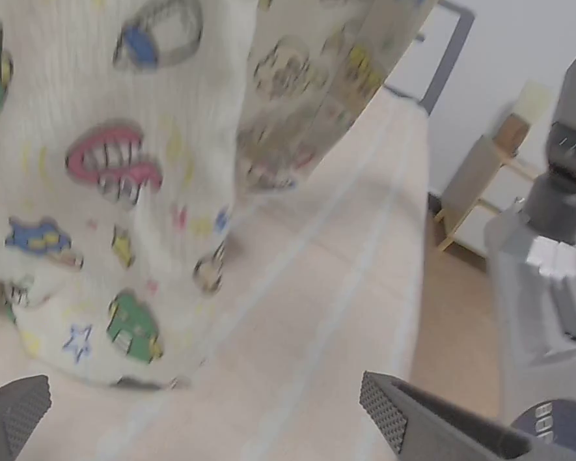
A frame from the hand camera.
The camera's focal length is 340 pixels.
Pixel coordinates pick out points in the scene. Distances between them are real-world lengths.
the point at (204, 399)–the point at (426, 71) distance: 59 in
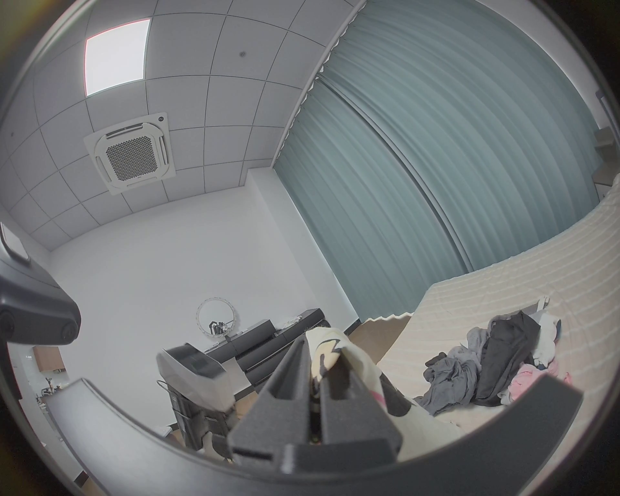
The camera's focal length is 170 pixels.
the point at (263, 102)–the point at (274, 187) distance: 50 in
